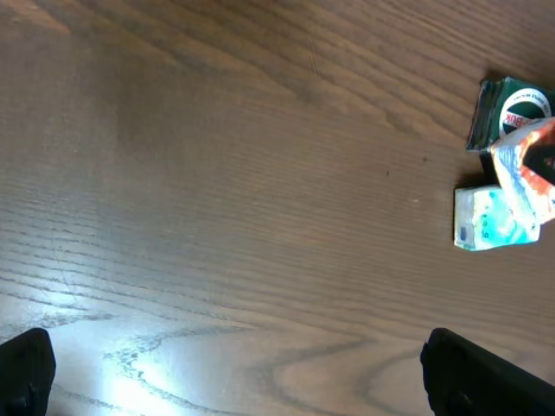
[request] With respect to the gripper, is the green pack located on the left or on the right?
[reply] right
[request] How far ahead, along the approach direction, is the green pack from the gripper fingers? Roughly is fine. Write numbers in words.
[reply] twenty-five centimetres
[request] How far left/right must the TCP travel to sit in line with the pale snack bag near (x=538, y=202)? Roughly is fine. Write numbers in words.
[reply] right by twenty-six centimetres
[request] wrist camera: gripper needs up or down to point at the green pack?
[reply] up
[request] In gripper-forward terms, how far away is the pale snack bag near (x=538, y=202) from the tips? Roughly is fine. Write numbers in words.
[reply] twenty-two centimetres
